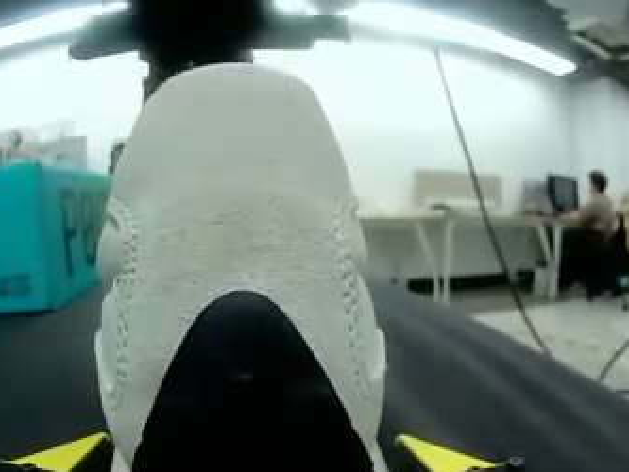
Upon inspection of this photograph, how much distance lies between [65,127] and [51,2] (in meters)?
1.08

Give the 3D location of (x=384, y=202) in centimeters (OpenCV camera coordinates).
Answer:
(59.9, -28.9, 338.2)

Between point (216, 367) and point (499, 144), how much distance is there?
4203 millimetres

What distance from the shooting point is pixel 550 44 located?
3.24 m

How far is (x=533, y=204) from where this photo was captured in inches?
150.08

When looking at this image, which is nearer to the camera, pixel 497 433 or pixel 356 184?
pixel 497 433

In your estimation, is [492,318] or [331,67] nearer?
[492,318]

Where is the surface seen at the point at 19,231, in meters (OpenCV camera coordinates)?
(-0.289, -0.015, 0.319)

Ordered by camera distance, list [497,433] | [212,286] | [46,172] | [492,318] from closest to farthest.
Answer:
[212,286] < [497,433] < [46,172] < [492,318]

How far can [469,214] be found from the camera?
10.458 ft

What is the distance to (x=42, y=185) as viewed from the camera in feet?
1.09

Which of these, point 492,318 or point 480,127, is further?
point 480,127

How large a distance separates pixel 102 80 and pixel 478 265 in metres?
3.73

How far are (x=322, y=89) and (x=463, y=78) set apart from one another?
1.50 meters

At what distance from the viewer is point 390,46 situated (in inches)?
132.48

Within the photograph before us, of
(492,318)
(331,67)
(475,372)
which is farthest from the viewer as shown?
(331,67)

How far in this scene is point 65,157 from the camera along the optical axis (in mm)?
2474

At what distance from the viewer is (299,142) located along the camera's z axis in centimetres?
10.3

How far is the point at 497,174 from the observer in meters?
3.69

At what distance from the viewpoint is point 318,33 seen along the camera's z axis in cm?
16.2

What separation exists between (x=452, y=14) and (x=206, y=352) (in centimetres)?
370.9

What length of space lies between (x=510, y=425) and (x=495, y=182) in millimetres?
3995

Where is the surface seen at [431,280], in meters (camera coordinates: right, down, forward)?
(1.082, 0.379, 3.551)
